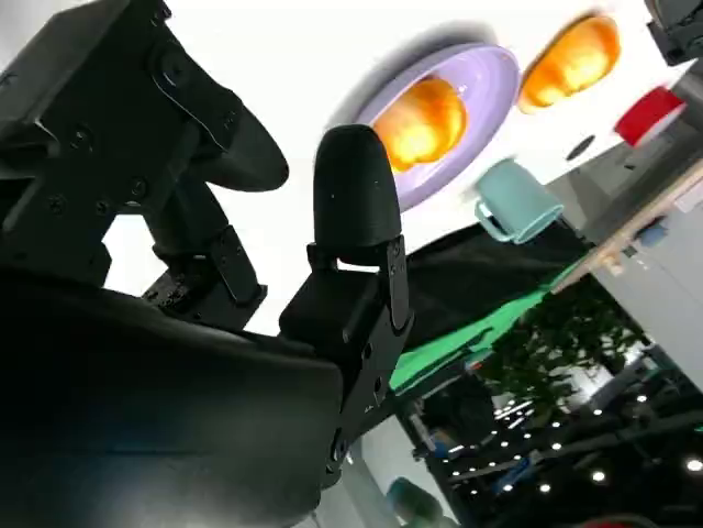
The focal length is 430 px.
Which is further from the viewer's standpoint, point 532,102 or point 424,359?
point 424,359

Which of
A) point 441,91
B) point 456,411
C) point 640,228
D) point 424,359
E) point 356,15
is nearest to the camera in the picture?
point 356,15

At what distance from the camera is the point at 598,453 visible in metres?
4.937

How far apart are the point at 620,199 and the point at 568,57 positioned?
5.802 ft

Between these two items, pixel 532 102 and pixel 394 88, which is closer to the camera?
pixel 394 88

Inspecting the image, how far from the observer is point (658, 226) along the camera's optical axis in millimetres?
1781

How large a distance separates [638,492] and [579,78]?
5791 millimetres

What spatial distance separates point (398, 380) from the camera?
103.3 centimetres

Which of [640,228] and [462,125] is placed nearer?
[462,125]

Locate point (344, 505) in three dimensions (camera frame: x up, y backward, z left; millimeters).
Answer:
(-1239, -2233, 39)

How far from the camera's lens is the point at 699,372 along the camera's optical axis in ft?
6.240

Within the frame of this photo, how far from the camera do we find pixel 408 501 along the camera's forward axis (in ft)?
4.476

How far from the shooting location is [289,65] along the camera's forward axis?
25.9 cm

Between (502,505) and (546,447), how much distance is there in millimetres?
938

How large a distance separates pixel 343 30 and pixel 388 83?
2.57 inches

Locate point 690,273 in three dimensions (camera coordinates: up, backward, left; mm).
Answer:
(-21, -1772, -1408)

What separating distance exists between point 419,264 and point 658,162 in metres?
1.375

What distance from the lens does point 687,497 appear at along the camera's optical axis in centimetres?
435.2

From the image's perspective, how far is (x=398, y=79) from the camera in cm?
29.9

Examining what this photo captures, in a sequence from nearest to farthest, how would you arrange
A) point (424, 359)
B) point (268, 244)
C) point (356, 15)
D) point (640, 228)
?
point (356, 15) < point (268, 244) < point (424, 359) < point (640, 228)

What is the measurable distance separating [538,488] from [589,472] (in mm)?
612

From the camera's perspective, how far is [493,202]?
58.0 cm

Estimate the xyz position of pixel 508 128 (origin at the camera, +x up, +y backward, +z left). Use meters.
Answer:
(0.163, -0.499, -0.182)
